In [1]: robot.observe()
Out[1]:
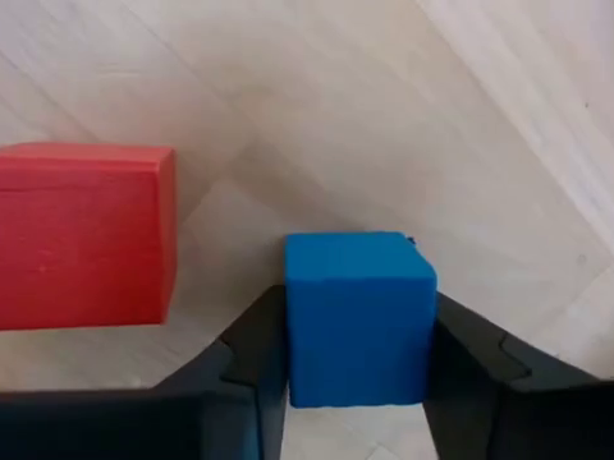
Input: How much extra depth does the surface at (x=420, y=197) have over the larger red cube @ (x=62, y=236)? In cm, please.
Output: 3.9 cm
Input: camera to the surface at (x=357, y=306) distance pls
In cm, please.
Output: 8.0 cm
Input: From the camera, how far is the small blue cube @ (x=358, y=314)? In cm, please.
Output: 8.0 cm
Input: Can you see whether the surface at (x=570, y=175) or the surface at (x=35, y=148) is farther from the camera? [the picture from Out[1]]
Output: the surface at (x=570, y=175)
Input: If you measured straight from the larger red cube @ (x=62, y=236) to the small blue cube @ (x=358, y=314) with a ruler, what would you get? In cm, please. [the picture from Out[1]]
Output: 5.4 cm
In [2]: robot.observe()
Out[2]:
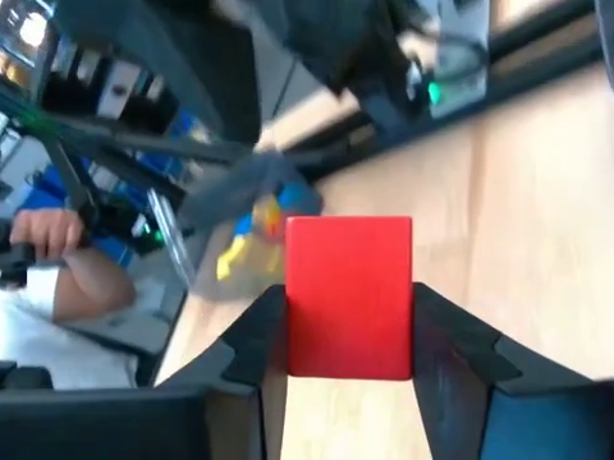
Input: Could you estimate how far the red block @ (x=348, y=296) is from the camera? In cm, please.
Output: 9.5 cm
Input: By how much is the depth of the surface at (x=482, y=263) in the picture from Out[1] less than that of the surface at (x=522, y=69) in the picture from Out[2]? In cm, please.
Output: 20.4 cm
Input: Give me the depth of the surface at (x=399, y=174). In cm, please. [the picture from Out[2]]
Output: 39.2 cm
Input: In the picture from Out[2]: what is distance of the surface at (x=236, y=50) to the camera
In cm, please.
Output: 13.6 cm
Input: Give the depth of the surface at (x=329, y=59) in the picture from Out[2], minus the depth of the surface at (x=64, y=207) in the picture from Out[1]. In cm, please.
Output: 24.4 cm
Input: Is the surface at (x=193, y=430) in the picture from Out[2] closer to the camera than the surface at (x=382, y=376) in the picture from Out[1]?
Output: yes
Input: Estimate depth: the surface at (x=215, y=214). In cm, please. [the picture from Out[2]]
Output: 56.2 cm
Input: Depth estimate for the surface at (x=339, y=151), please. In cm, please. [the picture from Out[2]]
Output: 45.0 cm
